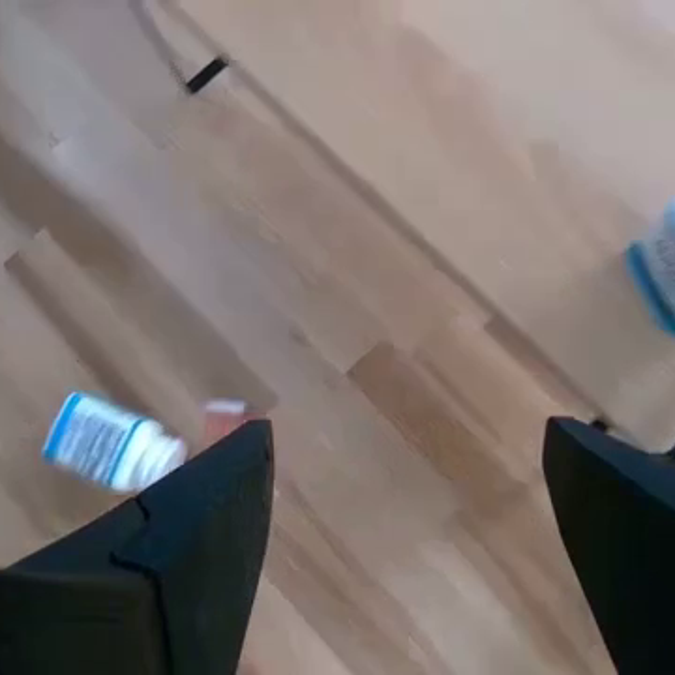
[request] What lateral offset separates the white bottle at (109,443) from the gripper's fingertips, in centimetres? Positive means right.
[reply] -17.4
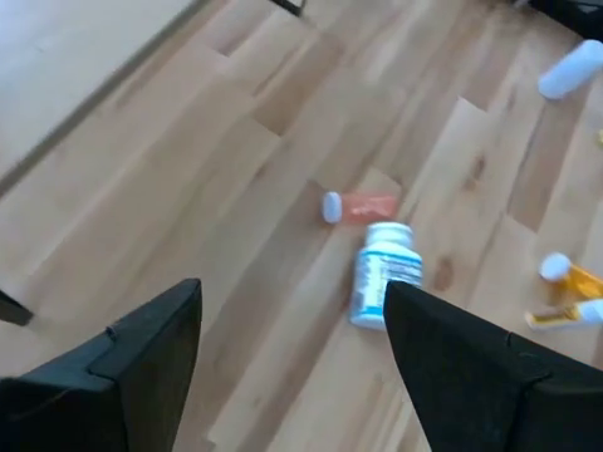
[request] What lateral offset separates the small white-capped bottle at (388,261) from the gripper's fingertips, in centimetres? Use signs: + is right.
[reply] 8.8
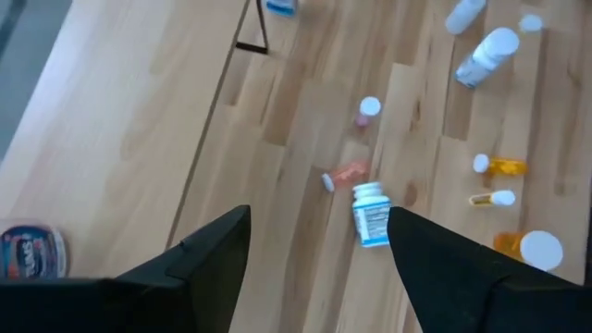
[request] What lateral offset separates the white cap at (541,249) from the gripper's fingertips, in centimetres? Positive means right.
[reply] 28.2
